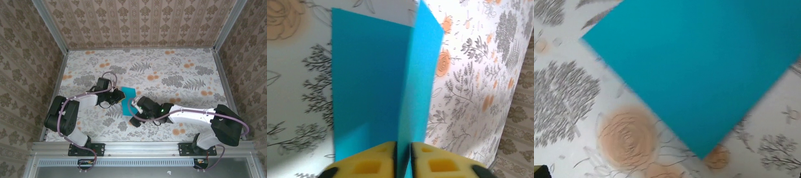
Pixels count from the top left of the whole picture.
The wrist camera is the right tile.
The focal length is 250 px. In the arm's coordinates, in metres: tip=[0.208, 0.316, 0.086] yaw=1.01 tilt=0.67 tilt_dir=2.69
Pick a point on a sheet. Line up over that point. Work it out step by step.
Sheet: at (723, 42)
Where the gripper would land: (684, 160)
Offset right in the image ≈ 0.026 m
Offset up in the image ≈ 0.071 m
Image right, in the arm's axes = (cos(yaw), sin(yaw)) = (cos(1.01), sin(1.01)) = (0.532, 0.847)
Image up, in the arm's axes = (-sin(yaw), cos(yaw)) = (-0.847, 0.532)
Move = offset right × image right + offset up × image up = 0.026 × (0.532, 0.847) + 0.071 × (-0.847, 0.532) = (-0.046, 0.060) m
Target = tip + move = (0.208, 0.316) + (-0.046, 0.060) = (0.162, 0.376) m
Length of the move = √((-0.046)² + 0.060²) = 0.076 m
Lined up before the move (within 0.02 m)? 0.076 ≥ 0.02, so no
